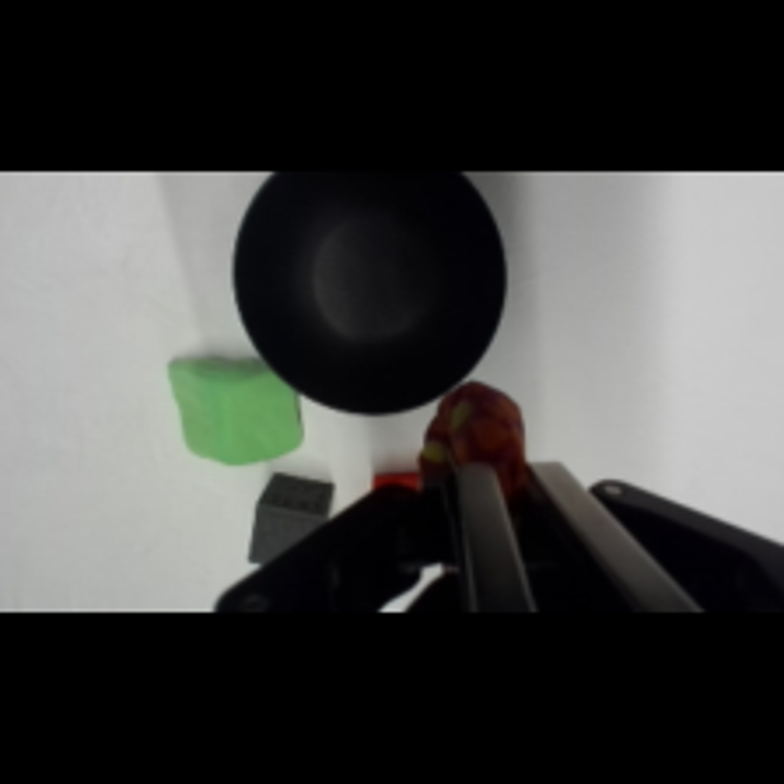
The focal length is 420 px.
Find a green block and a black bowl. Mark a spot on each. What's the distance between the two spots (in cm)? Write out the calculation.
Green block: pixel (232, 407), depth: about 31.6 cm
Black bowl: pixel (369, 288), depth: about 33.1 cm
Offset in the image plane: about 13.7 cm
Depth offset = 33.1 - 31.6 = 1.5 cm
Distance = sqrt(offset in the image plane^2 + depth offset^2) = sqrt(13.7^2 + 1.5^2) = 13.8 cm
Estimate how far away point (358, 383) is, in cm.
31.8
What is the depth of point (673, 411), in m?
0.36
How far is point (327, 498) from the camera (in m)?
0.36
